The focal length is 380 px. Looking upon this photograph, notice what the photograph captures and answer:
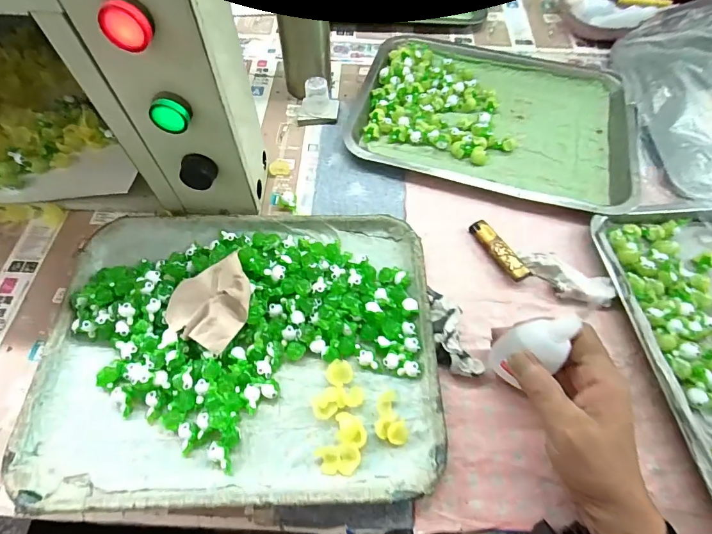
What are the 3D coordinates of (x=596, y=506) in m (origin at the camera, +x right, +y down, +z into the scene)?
(0.166, 0.165, 0.261)

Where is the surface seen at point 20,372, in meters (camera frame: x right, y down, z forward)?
(-0.302, 0.095, 0.340)

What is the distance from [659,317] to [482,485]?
0.230 metres

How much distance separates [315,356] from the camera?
34.5 cm

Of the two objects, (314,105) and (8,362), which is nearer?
(8,362)

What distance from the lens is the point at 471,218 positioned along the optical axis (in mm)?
426

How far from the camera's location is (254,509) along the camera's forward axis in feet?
0.964

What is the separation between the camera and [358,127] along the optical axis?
487 millimetres

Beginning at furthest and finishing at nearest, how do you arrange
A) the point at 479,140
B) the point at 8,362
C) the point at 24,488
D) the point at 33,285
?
1. the point at 479,140
2. the point at 33,285
3. the point at 8,362
4. the point at 24,488

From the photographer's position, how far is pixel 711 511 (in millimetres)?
287

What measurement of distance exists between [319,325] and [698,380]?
0.332 meters

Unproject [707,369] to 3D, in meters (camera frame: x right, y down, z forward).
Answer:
(0.304, 0.089, 0.327)

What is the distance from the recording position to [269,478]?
29.8cm

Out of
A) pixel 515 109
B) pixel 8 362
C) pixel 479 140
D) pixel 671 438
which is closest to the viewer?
pixel 671 438

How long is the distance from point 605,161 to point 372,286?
1.126 ft

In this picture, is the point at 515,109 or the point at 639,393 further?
the point at 515,109

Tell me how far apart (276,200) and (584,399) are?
352mm

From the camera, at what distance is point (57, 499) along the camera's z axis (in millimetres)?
280

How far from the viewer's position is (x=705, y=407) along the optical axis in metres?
0.321

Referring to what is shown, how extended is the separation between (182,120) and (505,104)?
0.434m

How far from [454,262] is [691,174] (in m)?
0.292

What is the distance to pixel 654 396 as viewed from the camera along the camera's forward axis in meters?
0.331

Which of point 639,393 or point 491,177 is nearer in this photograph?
point 639,393
